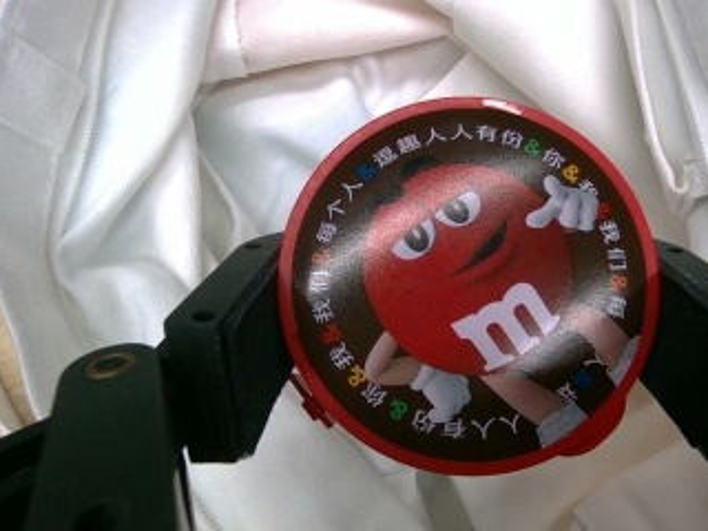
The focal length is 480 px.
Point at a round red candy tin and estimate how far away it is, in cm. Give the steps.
Pixel: (467, 293)
Opposite edges: (469, 98), (469, 474)
Apparent size = 474 - 98 = 376 px
Actual size ≈ 5.8 cm
Depth = focal length * actual size / apparent size = 480 * 5.8 / 376 = 7.4 cm
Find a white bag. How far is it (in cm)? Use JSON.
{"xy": [158, 116], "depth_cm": 16.7}
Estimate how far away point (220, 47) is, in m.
0.192
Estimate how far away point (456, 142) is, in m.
0.076
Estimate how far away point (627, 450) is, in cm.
18.1
